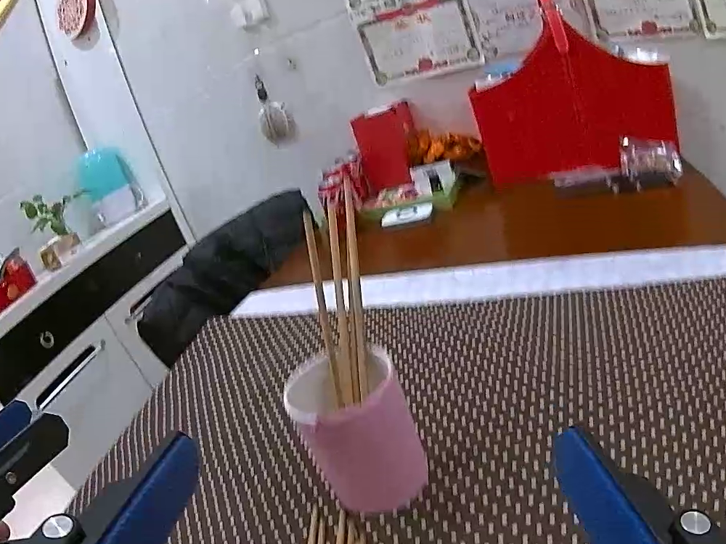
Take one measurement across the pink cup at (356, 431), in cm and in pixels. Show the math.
True span ≈ 7.4 cm
Opposite edges: (309, 450), (409, 411)
Apparent span = √((409 - 309)² + (450 - 411)²) = 107 px
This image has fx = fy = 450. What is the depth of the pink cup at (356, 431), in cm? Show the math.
Distance = focal length · true span / apparent span = 450 · 7.4 / 107 = 31.1 cm
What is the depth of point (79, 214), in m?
1.259
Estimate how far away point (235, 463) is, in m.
0.412
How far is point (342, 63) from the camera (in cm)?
100.2
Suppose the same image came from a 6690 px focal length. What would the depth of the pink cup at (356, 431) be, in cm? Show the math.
Distance = focal length · true span / apparent span = 6690 · 7.4 / 107 = 462.7 cm
